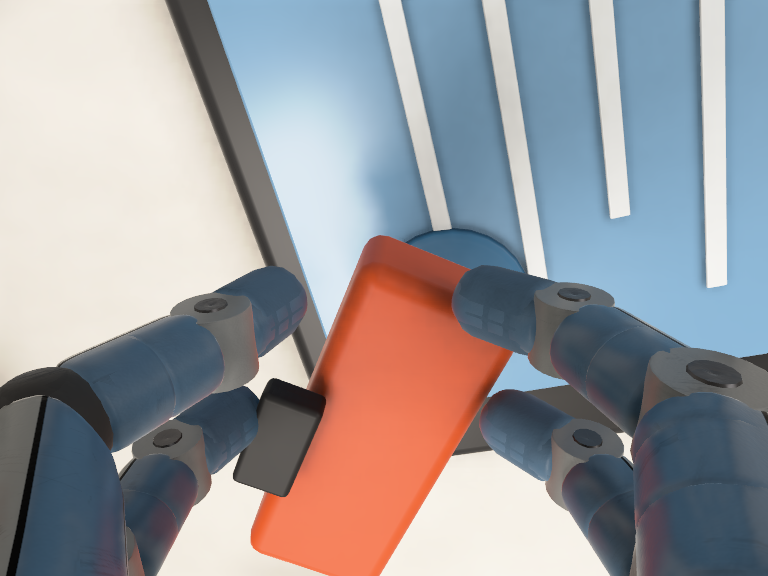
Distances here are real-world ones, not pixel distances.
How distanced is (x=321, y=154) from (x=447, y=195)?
0.07m

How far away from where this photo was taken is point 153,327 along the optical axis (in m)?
0.09

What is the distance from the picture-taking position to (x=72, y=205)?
1.041 feet

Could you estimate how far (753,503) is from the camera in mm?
51

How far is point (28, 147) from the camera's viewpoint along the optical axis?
1.000 feet

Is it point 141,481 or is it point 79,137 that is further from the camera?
point 79,137

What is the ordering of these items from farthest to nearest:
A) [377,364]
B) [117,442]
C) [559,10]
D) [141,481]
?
1. [559,10]
2. [377,364]
3. [141,481]
4. [117,442]

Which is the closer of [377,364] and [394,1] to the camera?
[377,364]

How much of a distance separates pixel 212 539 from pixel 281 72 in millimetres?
384

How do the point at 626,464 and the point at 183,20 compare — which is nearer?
the point at 626,464

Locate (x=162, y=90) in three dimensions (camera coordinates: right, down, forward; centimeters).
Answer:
(-12.6, -11.2, 28.3)

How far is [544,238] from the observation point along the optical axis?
0.879ft

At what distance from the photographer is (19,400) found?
0.07 m

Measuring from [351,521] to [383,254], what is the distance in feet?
0.30

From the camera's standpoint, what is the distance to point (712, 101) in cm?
23.1

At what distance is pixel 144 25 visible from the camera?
0.27 m

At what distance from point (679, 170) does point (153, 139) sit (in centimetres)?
28.8

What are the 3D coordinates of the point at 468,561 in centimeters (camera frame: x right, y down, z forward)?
(6.9, 22.5, 41.0)

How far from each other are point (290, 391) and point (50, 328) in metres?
0.30

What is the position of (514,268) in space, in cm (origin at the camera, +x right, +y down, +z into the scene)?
(7.1, -1.1, 27.0)

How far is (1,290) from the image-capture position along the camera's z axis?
13.73 inches

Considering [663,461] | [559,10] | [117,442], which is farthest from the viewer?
[559,10]

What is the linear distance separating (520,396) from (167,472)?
0.291ft
